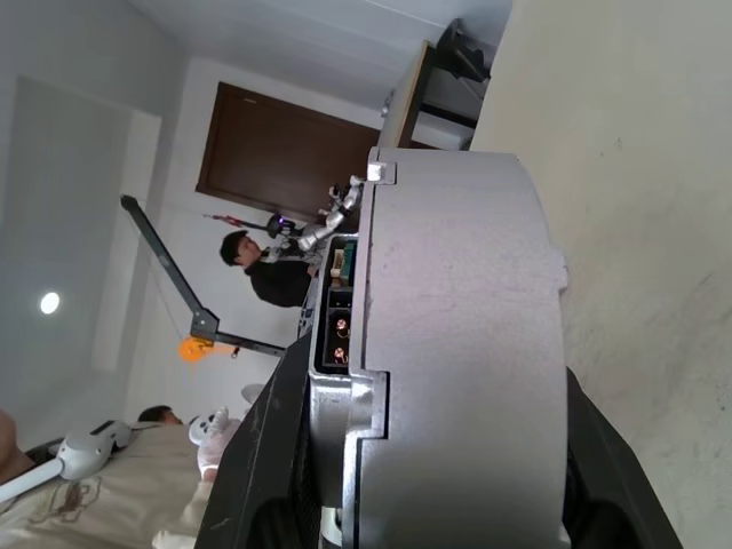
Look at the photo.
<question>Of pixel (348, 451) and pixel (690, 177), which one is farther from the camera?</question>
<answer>Pixel (690, 177)</answer>
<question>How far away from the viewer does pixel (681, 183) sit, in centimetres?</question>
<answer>24.2 cm</answer>
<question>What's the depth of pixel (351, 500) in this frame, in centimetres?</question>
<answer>6.3 cm</answer>
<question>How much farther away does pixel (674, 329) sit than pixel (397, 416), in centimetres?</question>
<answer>15.7 cm</answer>
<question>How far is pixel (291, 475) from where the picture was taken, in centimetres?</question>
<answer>6.1 cm</answer>
